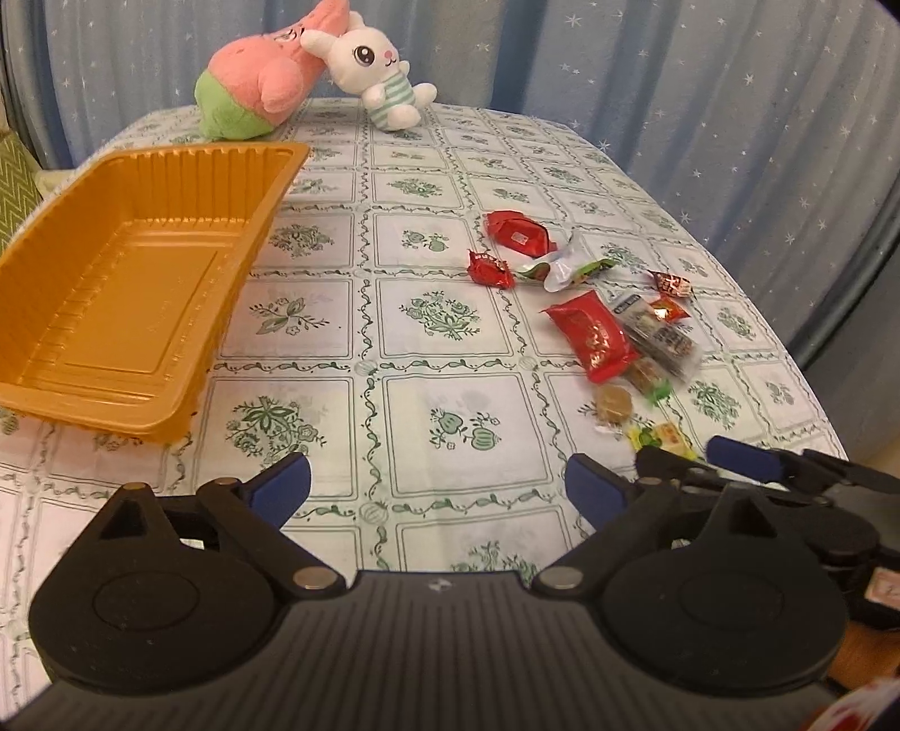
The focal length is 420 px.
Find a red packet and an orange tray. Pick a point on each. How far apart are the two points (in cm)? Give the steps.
Red packet: at (601, 346), depth: about 25.1 cm
Orange tray: at (120, 288), depth: about 24.7 cm
Offset across the image: about 34.6 cm
Depth offset = 25.1 - 24.7 = 0.4 cm
Total distance = sqrt(offset across the image^2 + depth offset^2) = sqrt(34.6^2 + 0.4^2) = 34.6 cm
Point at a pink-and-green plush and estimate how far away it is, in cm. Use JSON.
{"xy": [251, 85], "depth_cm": 35.9}
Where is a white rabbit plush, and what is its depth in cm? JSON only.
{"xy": [364, 62], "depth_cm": 40.7}
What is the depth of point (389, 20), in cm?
59.9
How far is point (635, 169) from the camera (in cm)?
78.1
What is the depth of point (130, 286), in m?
0.249
